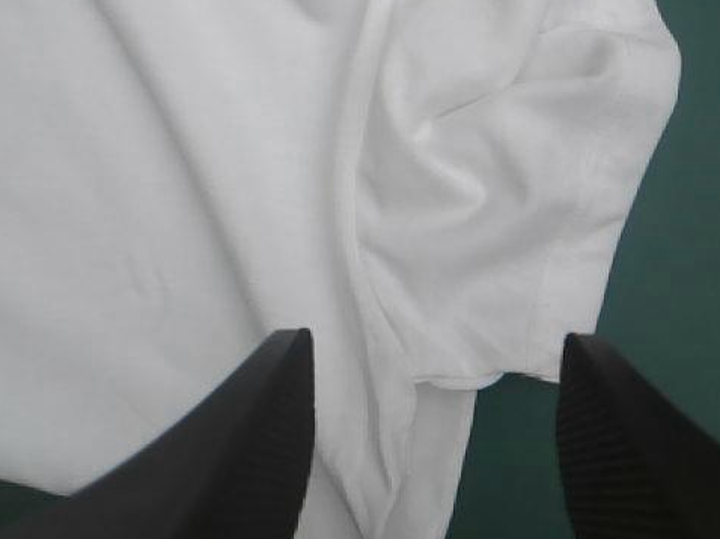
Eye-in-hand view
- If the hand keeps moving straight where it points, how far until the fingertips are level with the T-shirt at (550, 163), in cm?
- 14.3 cm
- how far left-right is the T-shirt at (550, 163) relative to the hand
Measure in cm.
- Right: 4.1 cm
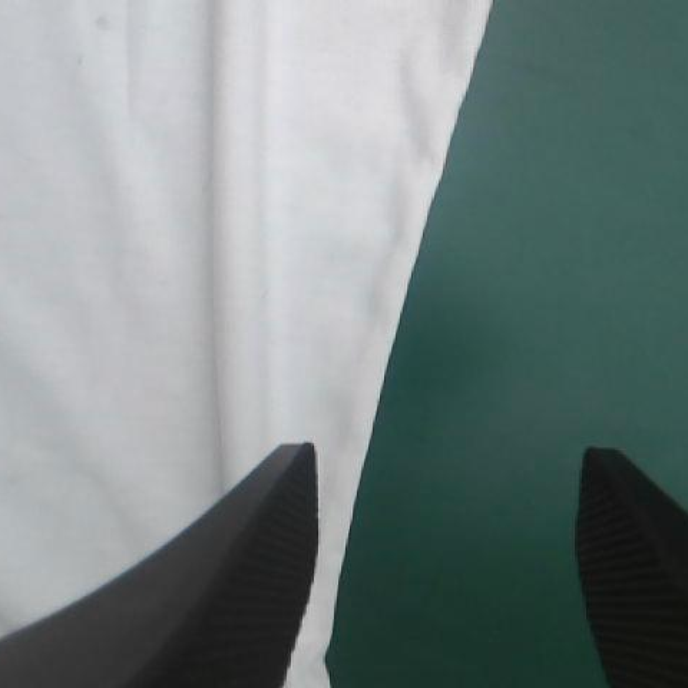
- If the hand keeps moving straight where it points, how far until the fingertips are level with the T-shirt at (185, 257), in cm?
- 13.2 cm
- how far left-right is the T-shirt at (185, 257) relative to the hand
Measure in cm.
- Left: 9.0 cm
